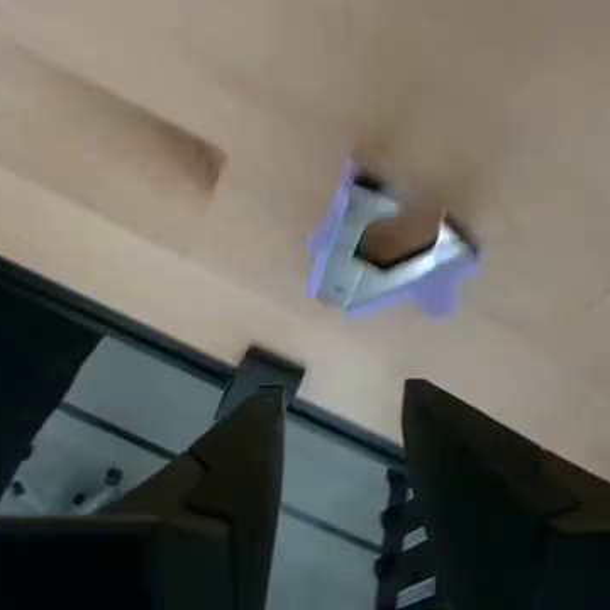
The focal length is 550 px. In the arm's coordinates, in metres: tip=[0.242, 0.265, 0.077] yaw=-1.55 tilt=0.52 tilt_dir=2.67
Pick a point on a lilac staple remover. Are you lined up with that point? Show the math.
Lilac staple remover: pixel (397, 278)
Going straight down, the gripper lands at: (394, 186)
Error right in the picture ≈ 0.007 m
Error up in the picture ≈ -0.023 m
Picture right, in the arm's axes = (cos(yaw), sin(yaw)) = (cos(-1.55), sin(-1.55)) = (0.021, -1.000)
Picture up, in the arm's axes = (-sin(yaw), cos(yaw)) = (1.000, 0.021)
Move = error right * picture right + error up * picture up = 0.007 * (0.021, -1.000) + (-0.023) * (1.000, 0.021) = (-0.023, -0.007) m
New position = tip + move = (0.242, 0.265) + (-0.023, -0.007) = (0.219, 0.258) m
Distance to move = sqrt((-0.023)^2 + (-0.007)^2) = 0.024 m
Lined up (within 0.02 m)? 0.024 >= 0.02, so no
